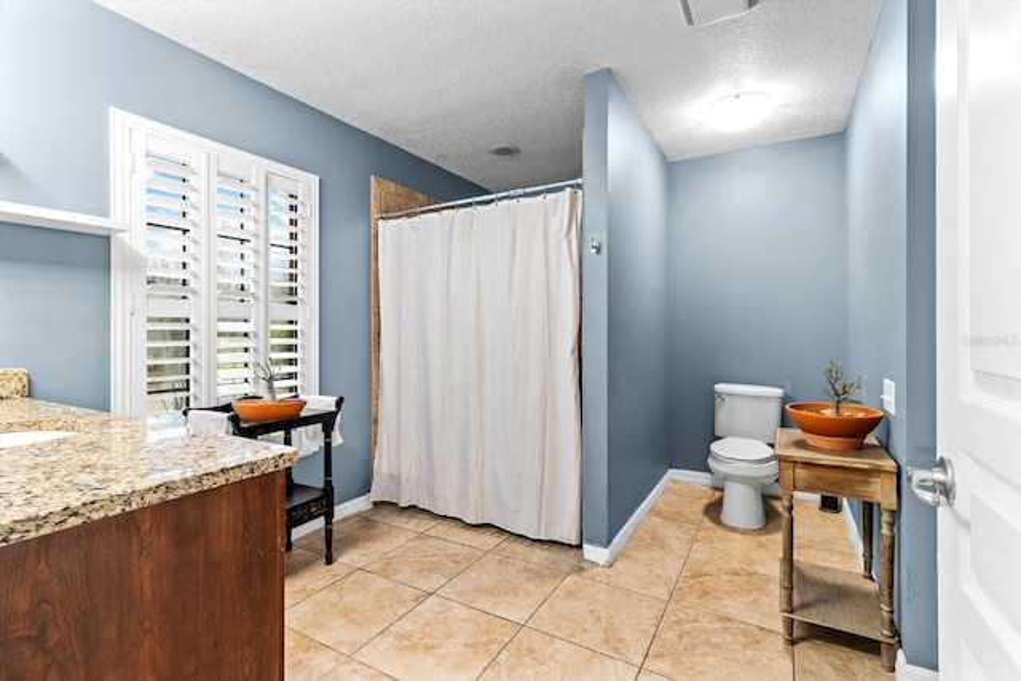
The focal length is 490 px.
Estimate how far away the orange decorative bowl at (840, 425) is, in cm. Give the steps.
Endpoints: (785, 412), (883, 415)
Physical size ≈ 37.7 cm
Size in pixels = √((883 − 785)² + (415 − 412)²) = 98 px
Distance = focal length × physical size ÷ size in pixels = 490 × 37.7 ÷ 98 = 188.5 cm
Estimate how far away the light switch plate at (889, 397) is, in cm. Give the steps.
Endpoints: (888, 378), (888, 414)
Physical size ≈ 13.7 cm
Size in pixels = 414 − 378 = 36 px
Distance = focal length × physical size ÷ size in pixels = 490 × 13.7 ÷ 36 = 186.5 cm
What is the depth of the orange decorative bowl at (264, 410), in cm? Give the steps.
Endpoints: (232, 408), (304, 408)
Physical size ≈ 32.0 cm
Size in pixels = 304 − 232 = 72 px
Distance = focal length × physical size ÷ size in pixels = 490 × 32.0 ÷ 72 = 217.8 cm
